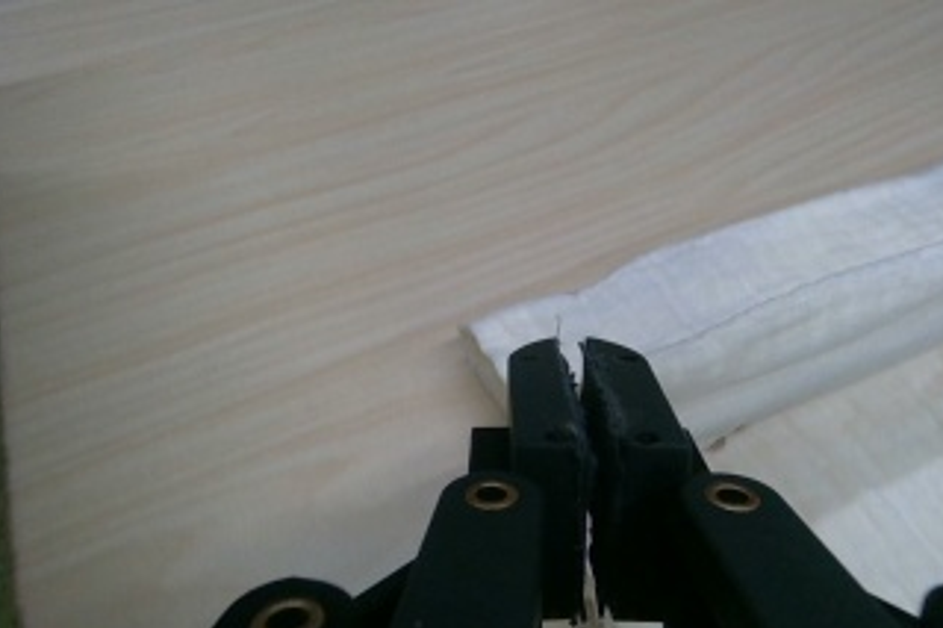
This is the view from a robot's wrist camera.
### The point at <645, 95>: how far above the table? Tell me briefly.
Measured up from the table, the point at <645, 95> is at 0.000 m.

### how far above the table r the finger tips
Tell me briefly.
The tool tip's height over the table is 0.056 m.

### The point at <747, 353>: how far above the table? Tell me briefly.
Relative to the table, the height of the point at <747, 353> is 0.017 m.

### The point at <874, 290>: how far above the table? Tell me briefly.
Relative to the table, the height of the point at <874, 290> is 0.021 m.

